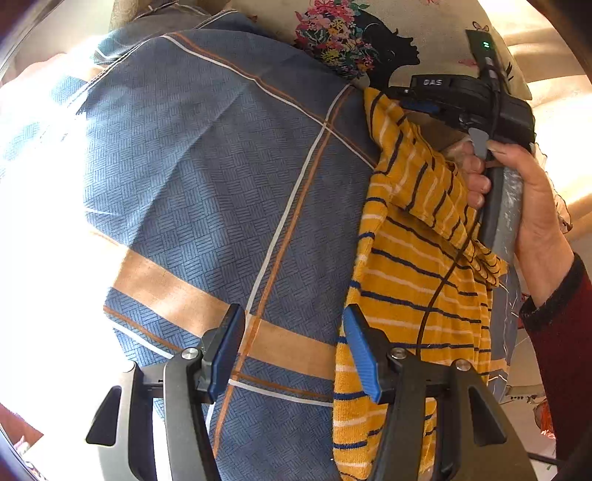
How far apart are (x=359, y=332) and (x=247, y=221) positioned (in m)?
0.099

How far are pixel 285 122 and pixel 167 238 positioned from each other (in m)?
0.144

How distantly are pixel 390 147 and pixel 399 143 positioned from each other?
0.053 ft

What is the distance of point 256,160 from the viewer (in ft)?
0.537

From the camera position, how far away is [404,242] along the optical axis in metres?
0.212

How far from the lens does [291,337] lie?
0.469 feet

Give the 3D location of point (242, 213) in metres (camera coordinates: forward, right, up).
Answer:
(0.149, -0.035, 0.024)

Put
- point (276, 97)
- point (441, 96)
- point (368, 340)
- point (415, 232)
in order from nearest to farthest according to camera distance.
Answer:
point (368, 340) < point (441, 96) < point (276, 97) < point (415, 232)

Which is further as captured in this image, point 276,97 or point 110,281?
point 276,97

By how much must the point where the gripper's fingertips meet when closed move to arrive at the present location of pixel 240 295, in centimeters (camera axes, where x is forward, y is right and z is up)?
(0.5, -3.3, 0.6)

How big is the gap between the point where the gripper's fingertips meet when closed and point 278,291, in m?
0.021

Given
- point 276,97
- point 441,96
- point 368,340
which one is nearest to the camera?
point 368,340

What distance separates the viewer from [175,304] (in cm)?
11.6

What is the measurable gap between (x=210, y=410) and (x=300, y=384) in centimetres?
6.3

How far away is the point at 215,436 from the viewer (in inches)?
3.95

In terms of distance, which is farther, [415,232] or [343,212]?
[415,232]

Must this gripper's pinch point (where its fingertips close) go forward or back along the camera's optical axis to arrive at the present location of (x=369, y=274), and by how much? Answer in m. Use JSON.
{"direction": "forward", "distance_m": 0.046}

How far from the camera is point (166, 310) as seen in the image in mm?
113

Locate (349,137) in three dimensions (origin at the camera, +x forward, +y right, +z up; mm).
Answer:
(224, 60, 123)

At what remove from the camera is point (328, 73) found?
0.238 meters

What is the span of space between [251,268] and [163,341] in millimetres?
72

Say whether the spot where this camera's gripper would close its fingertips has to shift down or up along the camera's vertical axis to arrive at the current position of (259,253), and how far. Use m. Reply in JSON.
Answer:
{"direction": "up", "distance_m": 0.032}

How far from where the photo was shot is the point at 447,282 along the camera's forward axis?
239 mm

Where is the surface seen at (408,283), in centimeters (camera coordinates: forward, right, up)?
(19.9, 11.0, -3.4)

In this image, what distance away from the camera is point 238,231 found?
0.472 ft

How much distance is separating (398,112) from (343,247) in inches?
7.56

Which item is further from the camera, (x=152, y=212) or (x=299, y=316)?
(x=299, y=316)
